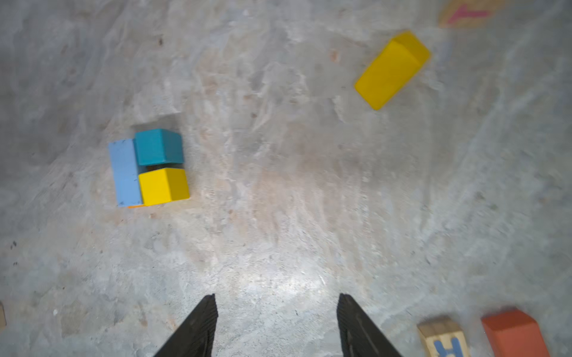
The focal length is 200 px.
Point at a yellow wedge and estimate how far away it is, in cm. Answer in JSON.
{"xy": [391, 69], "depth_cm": 15.3}
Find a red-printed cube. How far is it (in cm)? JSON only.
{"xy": [464, 13], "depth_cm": 14.8}
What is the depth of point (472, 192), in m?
0.169
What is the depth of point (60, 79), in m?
0.237
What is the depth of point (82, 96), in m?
0.233
